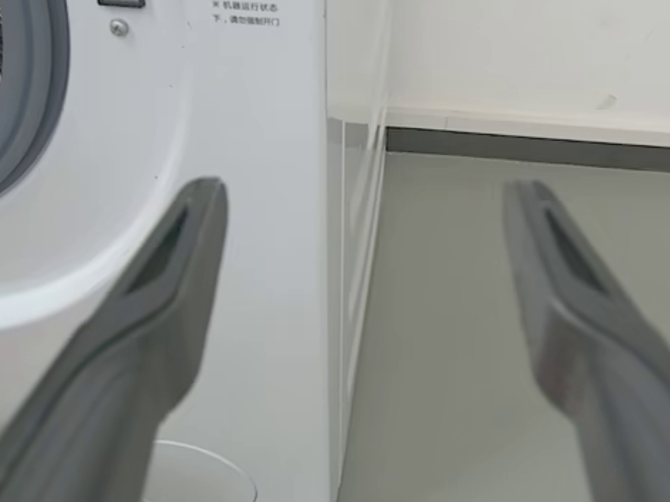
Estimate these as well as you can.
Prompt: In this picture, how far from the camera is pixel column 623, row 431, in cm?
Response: 8

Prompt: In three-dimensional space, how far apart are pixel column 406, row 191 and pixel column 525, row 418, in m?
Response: 0.38

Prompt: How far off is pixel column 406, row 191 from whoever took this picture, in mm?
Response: 978

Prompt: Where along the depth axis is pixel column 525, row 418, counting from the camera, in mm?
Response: 705

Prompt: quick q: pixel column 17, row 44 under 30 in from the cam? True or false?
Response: true

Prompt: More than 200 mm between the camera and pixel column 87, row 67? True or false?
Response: true

